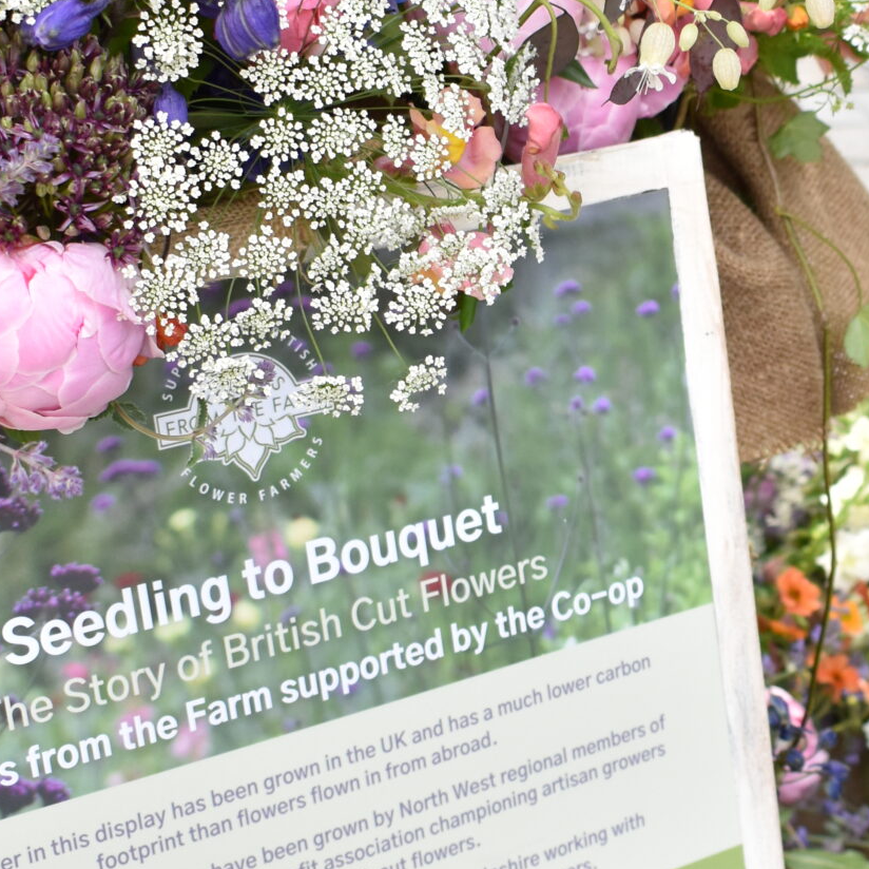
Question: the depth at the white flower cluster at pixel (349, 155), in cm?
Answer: Estimated at 114.3 centimeters.

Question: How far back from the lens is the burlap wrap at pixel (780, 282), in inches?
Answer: It's roughly 55.2 inches from the lens.

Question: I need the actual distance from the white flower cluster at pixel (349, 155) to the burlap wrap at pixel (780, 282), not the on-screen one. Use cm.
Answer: approx 31.8 centimeters

